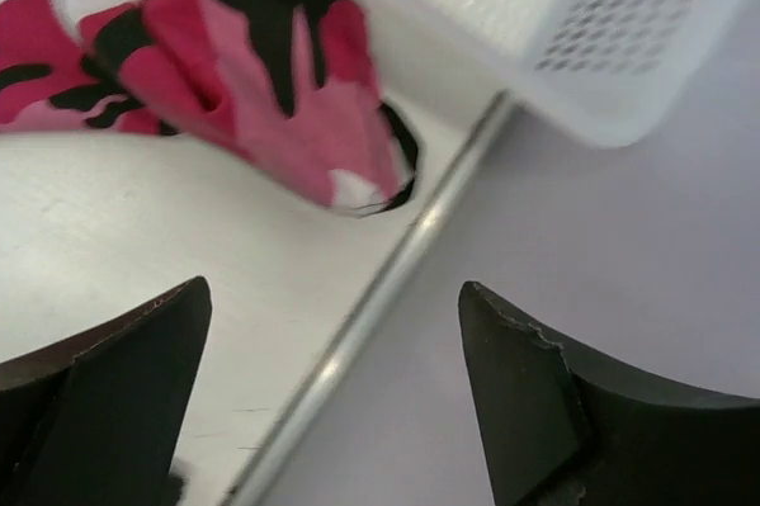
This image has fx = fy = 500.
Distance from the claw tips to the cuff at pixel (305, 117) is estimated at 17.1 centimetres.
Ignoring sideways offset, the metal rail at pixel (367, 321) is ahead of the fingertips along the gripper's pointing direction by 10.1 centimetres.
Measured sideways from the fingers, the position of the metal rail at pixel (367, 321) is 1.5 centimetres right.
